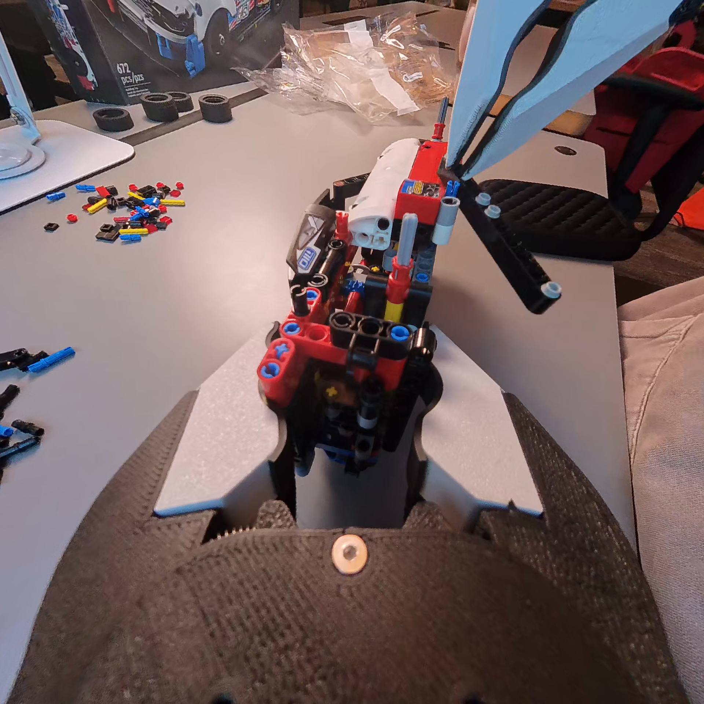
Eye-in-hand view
**Identify whichever of pixel (243, 499) and pixel (643, 674) lies farther from the camera.
a: pixel (243, 499) b: pixel (643, 674)**
a: pixel (243, 499)

**Which object, pixel (365, 438) or pixel (230, 200), has more distance to the camera?
a: pixel (365, 438) b: pixel (230, 200)**
b: pixel (230, 200)

**In this picture, how far from the camera is pixel (314, 313)?
a: 213 mm b: 317 mm c: 143 mm d: 96 mm**
d: 96 mm

**Give the 3D distance separating pixel (243, 499) and pixel (230, 200).
a: 346 mm b: 587 mm c: 997 mm d: 204 mm**
a: 346 mm

**Depth of pixel (693, 175) from the viewer?
a: 802 mm b: 1216 mm c: 529 mm d: 1845 mm**
a: 802 mm

